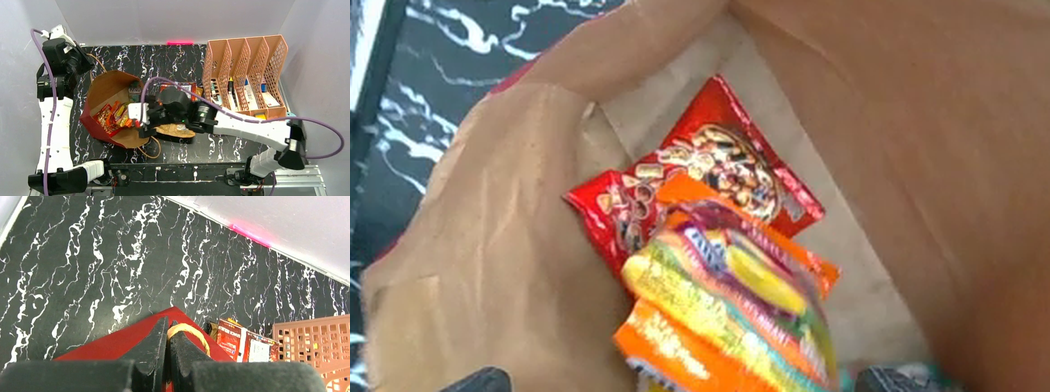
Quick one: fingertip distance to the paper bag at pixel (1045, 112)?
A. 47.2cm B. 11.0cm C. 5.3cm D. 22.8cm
D
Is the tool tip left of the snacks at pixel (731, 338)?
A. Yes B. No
A
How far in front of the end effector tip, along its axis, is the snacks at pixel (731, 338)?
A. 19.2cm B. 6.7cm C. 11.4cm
C
